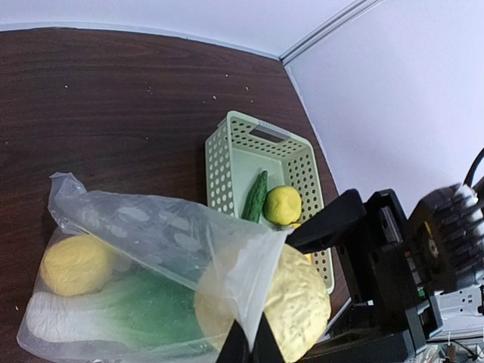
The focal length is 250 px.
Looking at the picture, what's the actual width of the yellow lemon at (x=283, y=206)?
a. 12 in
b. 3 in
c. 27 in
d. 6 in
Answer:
b
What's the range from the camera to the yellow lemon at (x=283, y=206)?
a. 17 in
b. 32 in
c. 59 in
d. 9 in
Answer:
a
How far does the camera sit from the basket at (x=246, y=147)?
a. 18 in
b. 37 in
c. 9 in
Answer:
a
